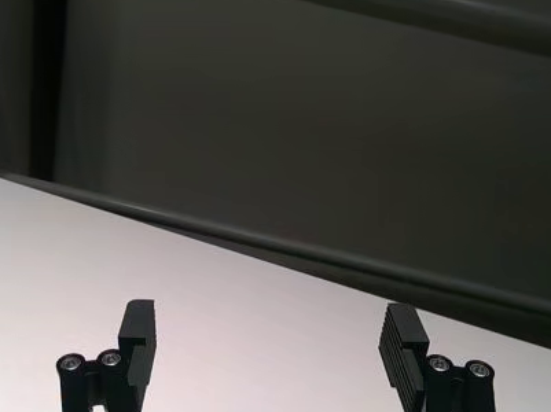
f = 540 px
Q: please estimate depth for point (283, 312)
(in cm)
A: The depth is 40.9 centimeters.
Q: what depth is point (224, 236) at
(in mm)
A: Approximately 810 millimeters.
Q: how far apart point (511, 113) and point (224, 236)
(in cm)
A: Roughly 47.8 centimeters.
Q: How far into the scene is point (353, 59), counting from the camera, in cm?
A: Somewhere near 85.3 centimeters.
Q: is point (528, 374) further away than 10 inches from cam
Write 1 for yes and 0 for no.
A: 1
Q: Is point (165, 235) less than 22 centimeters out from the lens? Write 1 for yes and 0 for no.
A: 0
